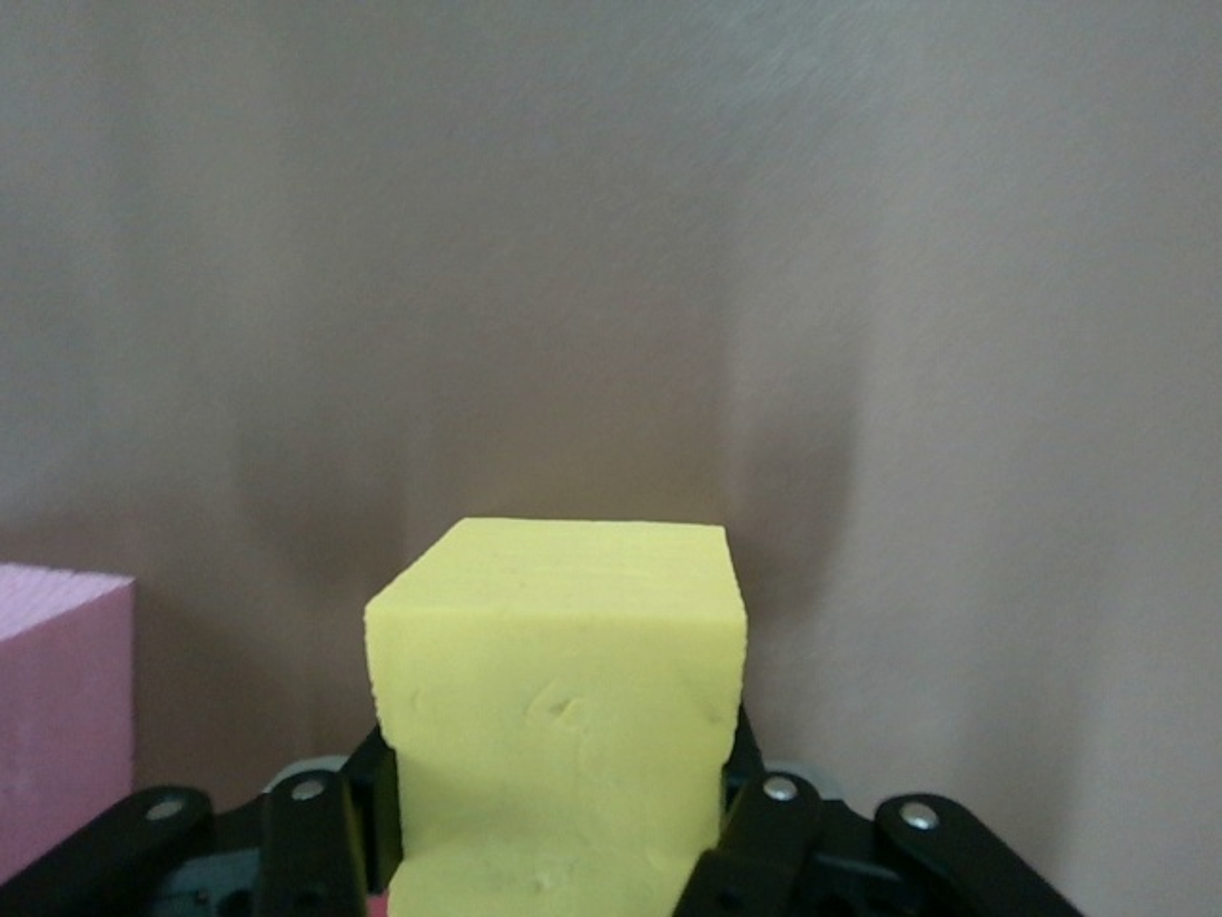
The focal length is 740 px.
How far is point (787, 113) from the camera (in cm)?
15.9
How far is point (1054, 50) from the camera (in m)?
0.154
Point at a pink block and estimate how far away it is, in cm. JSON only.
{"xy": [65, 621], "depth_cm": 16.9}
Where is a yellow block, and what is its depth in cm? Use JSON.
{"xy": [558, 660], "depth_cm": 11.9}
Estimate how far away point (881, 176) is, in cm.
16.0
